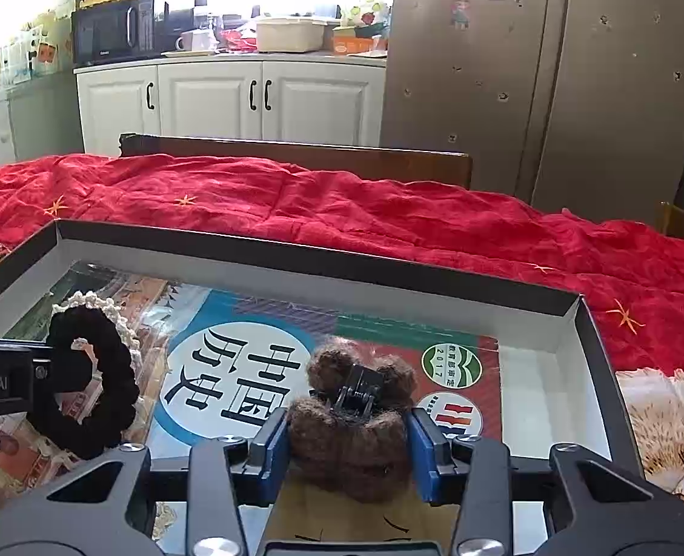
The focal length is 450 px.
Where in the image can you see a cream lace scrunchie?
[103,302]

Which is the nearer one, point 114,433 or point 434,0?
point 114,433

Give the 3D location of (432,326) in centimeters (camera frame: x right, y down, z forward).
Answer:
(4.7, 2.5, 22.9)

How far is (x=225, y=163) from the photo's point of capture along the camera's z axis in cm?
42.5

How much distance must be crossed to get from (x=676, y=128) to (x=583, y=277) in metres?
1.115

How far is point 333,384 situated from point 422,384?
0.239ft

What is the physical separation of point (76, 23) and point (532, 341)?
2141 millimetres

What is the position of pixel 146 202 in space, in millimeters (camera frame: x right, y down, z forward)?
(-164, -65, 353)

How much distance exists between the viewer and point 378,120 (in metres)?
1.514

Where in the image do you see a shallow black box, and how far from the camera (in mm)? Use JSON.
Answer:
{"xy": [294, 259], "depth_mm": 236}

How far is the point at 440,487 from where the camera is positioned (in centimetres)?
9.0

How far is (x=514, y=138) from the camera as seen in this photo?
3.659 feet

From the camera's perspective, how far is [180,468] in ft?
0.274

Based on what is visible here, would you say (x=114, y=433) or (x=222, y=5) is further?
(x=222, y=5)

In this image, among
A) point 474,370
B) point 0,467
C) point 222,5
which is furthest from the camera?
point 222,5

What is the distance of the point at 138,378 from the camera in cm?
19.1

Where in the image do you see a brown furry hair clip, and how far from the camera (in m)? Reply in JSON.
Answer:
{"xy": [354, 443], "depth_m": 0.124}

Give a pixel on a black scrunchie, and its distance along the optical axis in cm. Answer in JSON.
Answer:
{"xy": [112, 376], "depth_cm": 16.5}

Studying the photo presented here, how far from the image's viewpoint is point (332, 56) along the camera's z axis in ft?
4.721

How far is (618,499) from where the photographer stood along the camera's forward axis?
6.6 centimetres

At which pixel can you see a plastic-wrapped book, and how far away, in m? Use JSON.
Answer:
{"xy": [233, 376], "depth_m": 0.196}

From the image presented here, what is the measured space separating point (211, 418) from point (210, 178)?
28.1cm
